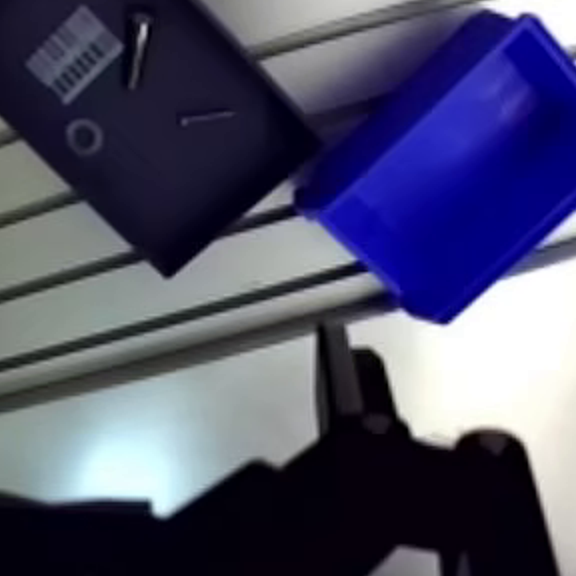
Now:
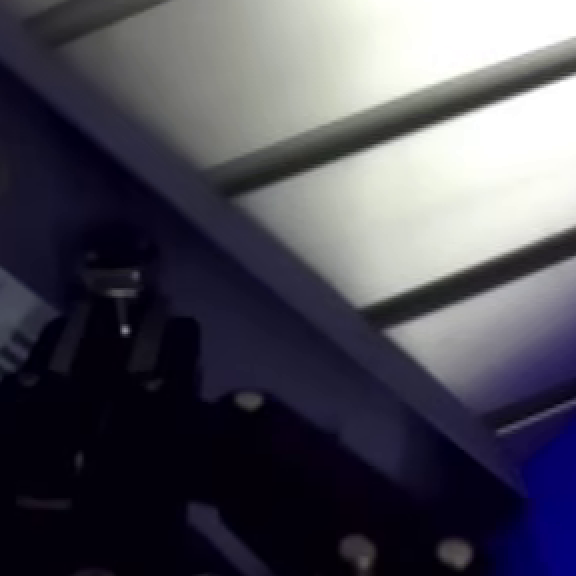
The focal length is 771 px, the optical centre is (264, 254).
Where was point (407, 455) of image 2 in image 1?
[268, 129]
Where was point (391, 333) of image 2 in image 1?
[262, 63]
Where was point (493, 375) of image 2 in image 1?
[313, 93]
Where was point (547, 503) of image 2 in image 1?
[339, 158]
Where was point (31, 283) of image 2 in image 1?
[102, 20]
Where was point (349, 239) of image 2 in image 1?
[243, 14]
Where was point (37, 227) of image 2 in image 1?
out of view
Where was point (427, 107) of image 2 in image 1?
out of view
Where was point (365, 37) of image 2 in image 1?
out of view
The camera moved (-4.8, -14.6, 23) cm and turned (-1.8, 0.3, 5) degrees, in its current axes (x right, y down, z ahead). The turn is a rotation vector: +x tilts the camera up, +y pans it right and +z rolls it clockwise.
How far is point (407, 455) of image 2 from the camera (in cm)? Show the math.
In image 1: (268, 129)
Lens distortion: too large to triangulate
Depth by eye ≈ 21.5 cm
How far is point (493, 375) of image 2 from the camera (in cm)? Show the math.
In image 1: (313, 93)
Lens distortion: too large to triangulate
Depth by eye ≈ 21.2 cm
